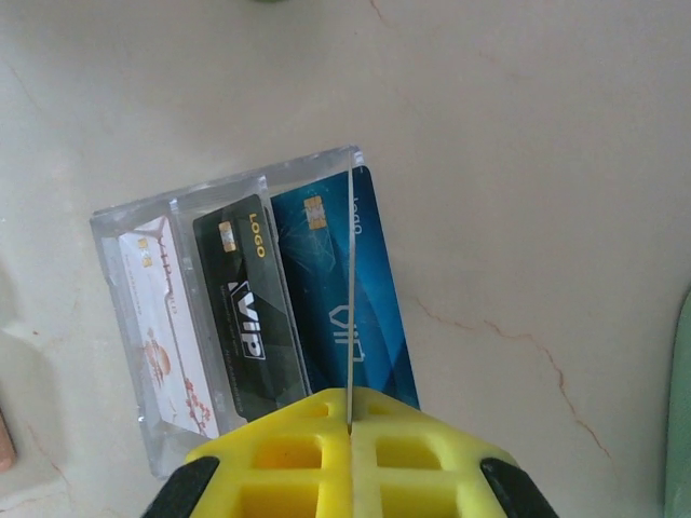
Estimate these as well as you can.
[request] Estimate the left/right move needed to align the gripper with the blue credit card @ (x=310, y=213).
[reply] 1.3 cm to the left, roughly.
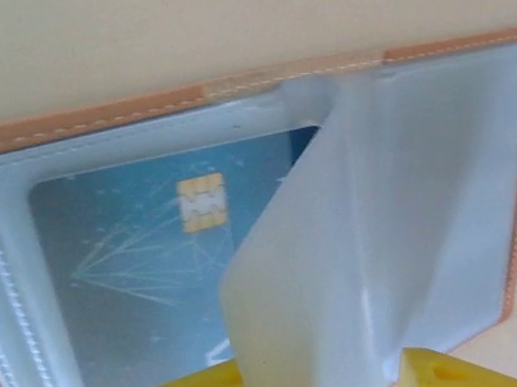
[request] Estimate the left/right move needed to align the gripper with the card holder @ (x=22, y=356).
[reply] 5.6 cm to the left, roughly.
